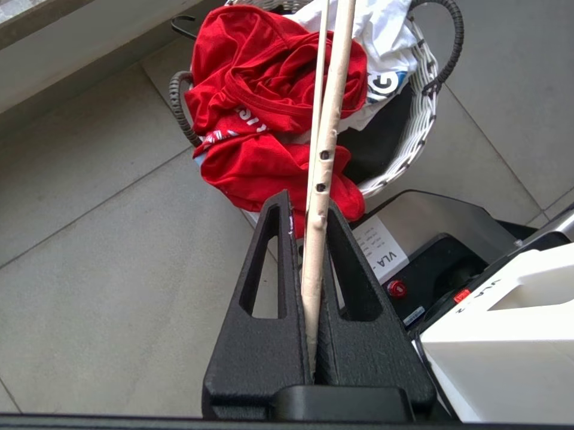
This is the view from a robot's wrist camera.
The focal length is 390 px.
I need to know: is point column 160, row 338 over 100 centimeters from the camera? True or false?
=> false
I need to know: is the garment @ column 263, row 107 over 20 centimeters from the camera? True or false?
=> true
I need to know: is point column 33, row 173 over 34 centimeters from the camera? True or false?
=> true
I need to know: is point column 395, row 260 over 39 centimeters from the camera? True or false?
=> true
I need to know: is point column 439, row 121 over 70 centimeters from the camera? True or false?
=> true
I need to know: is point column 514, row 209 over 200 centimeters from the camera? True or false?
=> false
